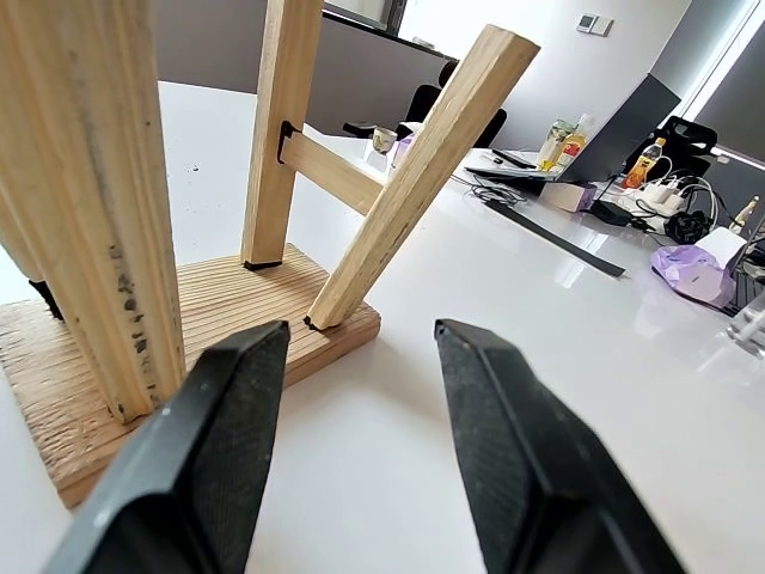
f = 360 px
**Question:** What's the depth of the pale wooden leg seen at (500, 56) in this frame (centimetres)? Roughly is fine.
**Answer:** Roughly 15cm.

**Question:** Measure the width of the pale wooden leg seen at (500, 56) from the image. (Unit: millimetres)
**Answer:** I'd estimate 23mm.

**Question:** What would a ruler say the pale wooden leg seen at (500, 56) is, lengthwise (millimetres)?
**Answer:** About 184mm.

